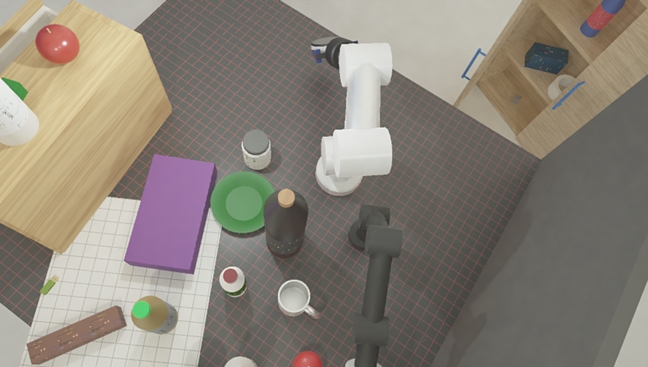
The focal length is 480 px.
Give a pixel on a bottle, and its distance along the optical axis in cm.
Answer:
(285, 222), 89.1 cm

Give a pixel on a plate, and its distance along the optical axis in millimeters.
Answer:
(241, 201), 1159 millimeters

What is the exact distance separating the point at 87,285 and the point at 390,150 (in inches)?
28.94

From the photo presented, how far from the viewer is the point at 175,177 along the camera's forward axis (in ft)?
3.654

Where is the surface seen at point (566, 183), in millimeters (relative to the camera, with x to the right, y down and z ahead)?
(493, 1, 968)

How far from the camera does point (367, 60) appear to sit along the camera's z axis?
0.984m

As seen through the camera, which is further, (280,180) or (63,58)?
(280,180)

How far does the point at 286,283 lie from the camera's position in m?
1.022

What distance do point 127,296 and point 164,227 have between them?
172 mm

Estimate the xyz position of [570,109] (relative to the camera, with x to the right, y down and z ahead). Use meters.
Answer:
(0.897, -0.269, 1.733)

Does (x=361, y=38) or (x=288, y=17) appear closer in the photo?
(x=288, y=17)

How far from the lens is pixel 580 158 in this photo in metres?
0.986

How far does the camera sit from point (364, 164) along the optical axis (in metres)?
0.872

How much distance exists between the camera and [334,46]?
1.107m

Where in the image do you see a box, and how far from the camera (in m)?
(76, 335), 0.988 m

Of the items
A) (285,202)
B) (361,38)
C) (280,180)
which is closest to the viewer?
(285,202)

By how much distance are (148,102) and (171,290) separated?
1.428 ft

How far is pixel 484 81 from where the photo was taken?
215.4 centimetres

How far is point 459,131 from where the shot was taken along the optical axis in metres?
1.290

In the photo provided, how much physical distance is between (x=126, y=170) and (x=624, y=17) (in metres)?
1.625
